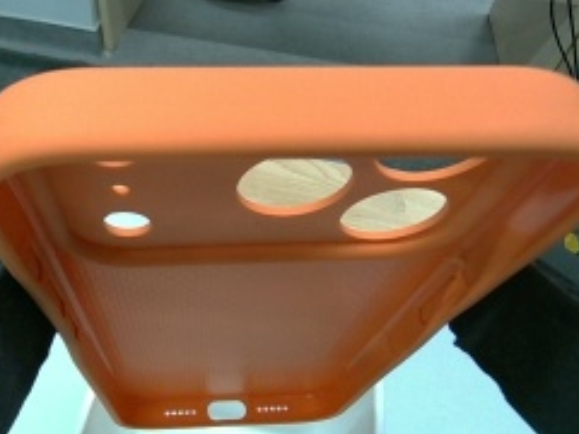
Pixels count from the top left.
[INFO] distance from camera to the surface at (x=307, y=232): 7.9cm
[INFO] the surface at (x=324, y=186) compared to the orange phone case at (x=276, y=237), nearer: the orange phone case at (x=276, y=237)
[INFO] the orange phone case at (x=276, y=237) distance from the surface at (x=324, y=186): 30.8cm
